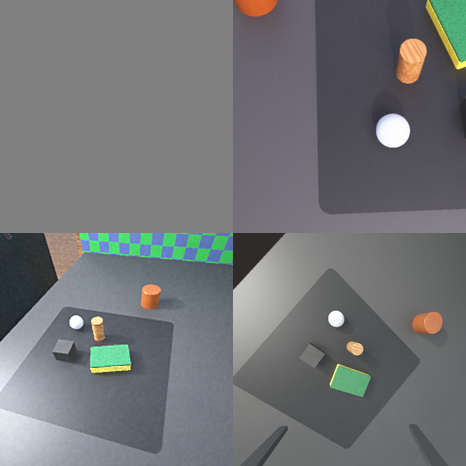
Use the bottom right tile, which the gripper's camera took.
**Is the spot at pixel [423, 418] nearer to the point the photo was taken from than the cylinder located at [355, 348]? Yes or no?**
no

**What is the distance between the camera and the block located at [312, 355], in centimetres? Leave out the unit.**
37.8

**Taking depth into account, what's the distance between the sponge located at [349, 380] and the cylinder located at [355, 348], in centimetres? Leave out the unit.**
10.1

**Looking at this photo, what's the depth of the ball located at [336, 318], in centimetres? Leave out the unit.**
37.5

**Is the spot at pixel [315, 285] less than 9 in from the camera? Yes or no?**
no

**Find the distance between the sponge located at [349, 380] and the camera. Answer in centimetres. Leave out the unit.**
40.8

